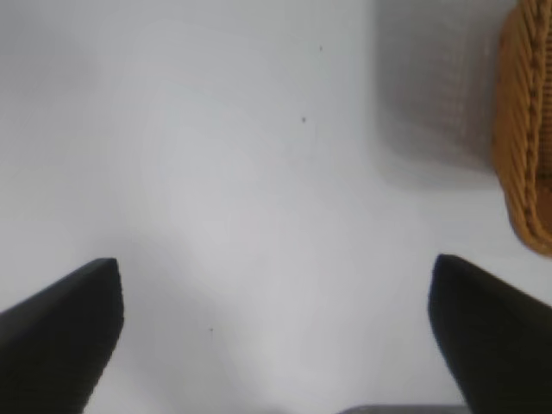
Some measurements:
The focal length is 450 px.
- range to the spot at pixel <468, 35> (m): 0.321
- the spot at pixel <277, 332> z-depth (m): 0.363
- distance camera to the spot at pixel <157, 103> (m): 0.319
